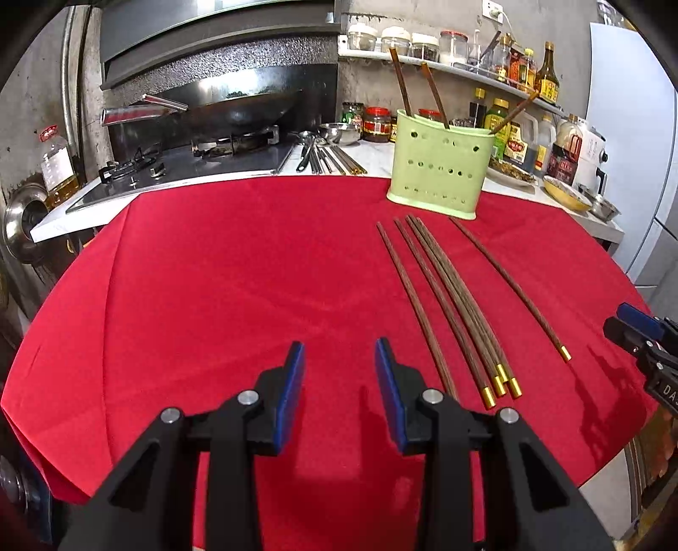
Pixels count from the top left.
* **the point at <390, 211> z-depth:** 0.34 metres.
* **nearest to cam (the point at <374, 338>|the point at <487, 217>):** The point at <374, 338>.
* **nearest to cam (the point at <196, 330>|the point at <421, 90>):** The point at <196, 330>.
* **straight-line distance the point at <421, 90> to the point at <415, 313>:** 0.81 metres.
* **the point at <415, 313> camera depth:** 0.21 metres.
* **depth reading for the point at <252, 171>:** 0.45 metres.
